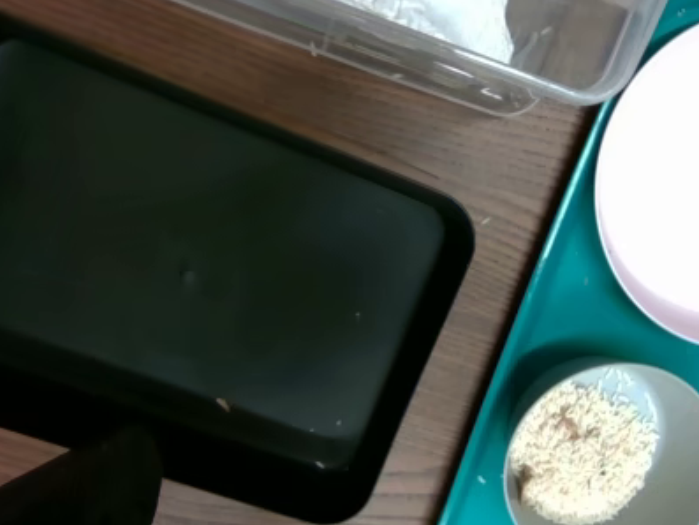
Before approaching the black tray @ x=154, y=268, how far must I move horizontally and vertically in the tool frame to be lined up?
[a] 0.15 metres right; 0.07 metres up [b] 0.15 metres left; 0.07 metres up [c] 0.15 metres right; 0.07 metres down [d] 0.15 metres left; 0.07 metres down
[d]
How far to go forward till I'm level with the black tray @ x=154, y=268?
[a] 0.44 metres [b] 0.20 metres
[b]
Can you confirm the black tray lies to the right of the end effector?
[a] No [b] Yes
[a]
